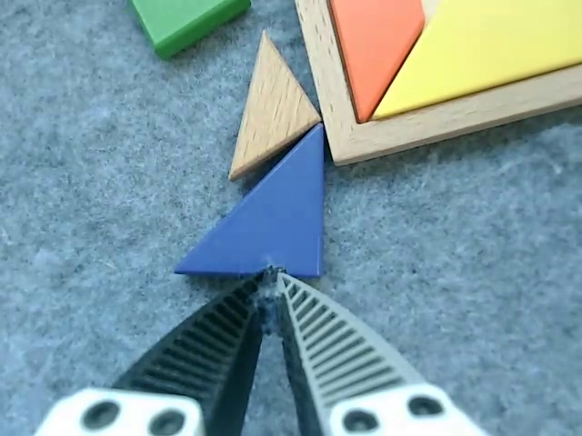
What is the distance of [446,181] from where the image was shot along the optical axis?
0.124m

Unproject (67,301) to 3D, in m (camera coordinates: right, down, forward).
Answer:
(-0.076, 0.029, 0.141)

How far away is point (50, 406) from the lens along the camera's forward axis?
0.139m

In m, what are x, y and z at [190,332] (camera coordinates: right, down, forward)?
(-0.024, 0.027, 0.096)

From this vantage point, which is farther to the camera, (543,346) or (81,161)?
(81,161)

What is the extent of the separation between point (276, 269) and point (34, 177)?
0.311 feet

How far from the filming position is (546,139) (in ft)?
0.394

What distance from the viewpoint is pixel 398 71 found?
12.0 centimetres

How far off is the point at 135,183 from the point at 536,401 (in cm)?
14.1

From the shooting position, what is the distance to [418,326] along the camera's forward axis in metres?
0.124

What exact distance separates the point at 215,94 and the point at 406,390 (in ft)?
0.347

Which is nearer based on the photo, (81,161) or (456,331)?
(456,331)

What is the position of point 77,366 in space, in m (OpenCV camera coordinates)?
(-0.072, 0.051, 0.139)

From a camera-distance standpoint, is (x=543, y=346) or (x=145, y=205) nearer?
(x=543, y=346)

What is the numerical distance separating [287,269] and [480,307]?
2.28 inches

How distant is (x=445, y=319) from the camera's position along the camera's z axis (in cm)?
12.3

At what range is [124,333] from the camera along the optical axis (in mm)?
138

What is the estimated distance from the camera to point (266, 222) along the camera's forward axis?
0.402ft

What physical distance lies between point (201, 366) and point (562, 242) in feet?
0.344

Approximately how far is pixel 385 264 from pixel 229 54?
8.5 cm

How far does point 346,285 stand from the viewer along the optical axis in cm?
12.7
